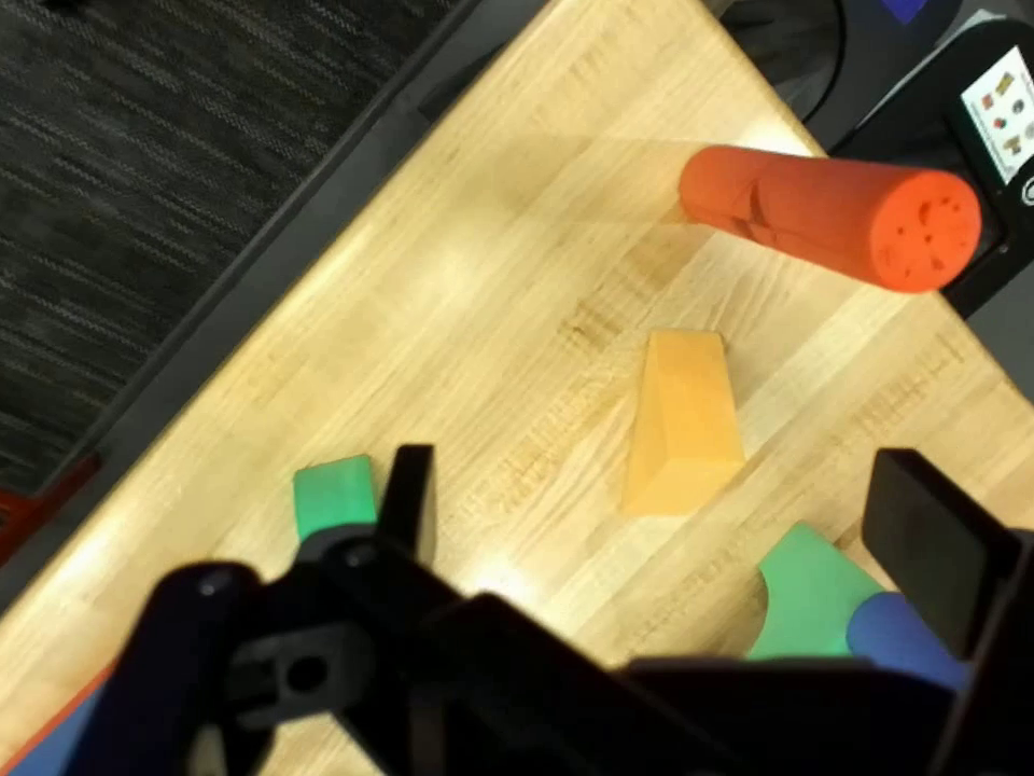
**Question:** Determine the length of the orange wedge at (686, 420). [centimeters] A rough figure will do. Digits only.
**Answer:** 10

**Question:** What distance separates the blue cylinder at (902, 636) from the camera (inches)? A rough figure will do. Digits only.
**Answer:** 14

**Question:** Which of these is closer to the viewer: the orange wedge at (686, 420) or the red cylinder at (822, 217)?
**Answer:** red cylinder

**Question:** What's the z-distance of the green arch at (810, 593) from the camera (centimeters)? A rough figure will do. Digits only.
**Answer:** 41

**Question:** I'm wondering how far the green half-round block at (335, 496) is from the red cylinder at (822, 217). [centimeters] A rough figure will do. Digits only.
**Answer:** 24

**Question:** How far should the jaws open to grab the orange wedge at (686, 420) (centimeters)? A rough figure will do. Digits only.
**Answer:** 5

